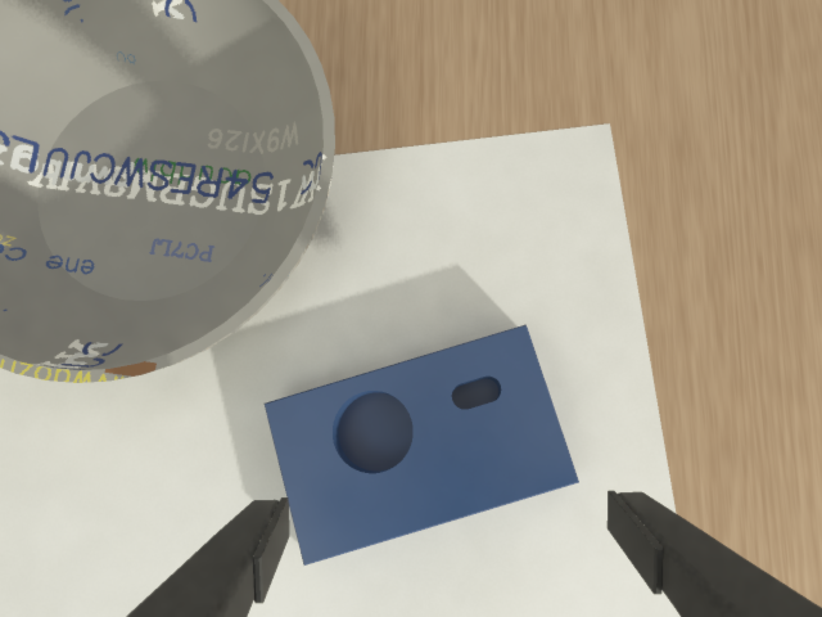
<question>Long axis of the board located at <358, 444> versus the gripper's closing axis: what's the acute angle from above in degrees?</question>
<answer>15 degrees.</answer>
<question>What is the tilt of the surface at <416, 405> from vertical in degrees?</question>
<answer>90 degrees.</answer>
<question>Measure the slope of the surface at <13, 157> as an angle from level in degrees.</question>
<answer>39 degrees.</answer>
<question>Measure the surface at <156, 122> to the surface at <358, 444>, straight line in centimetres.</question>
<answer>14cm.</answer>
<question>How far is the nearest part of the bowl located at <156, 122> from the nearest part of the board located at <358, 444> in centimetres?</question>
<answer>3cm.</answer>
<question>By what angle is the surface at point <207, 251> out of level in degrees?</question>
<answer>0 degrees.</answer>
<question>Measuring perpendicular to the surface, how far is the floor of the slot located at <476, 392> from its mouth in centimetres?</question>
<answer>1cm.</answer>
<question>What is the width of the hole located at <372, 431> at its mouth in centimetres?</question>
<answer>3cm.</answer>
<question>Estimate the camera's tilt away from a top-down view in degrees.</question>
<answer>11 degrees.</answer>
